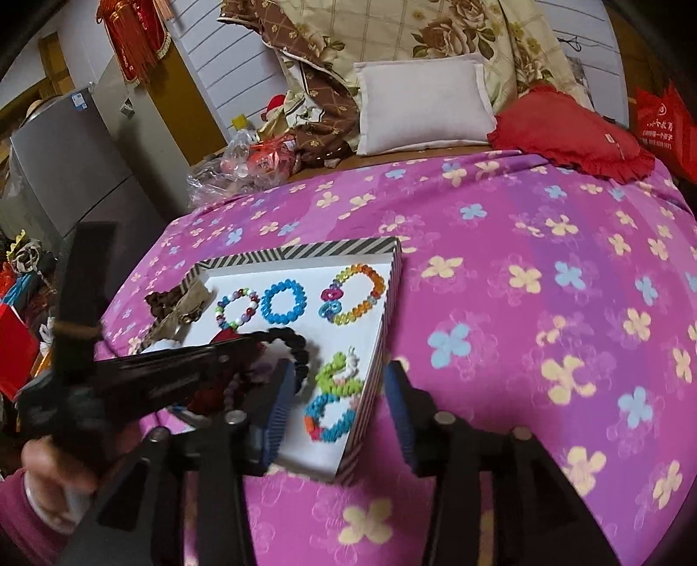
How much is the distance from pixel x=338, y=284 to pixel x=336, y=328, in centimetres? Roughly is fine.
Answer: Close to 6 centimetres.
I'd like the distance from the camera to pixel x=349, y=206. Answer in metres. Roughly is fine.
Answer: About 0.41 metres.
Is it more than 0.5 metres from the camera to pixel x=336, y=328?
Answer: no
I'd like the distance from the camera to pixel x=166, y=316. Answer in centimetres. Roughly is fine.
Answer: It's 32 centimetres away.
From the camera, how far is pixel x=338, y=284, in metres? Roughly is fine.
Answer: The depth is 0.29 metres.
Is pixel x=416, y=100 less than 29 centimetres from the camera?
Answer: no
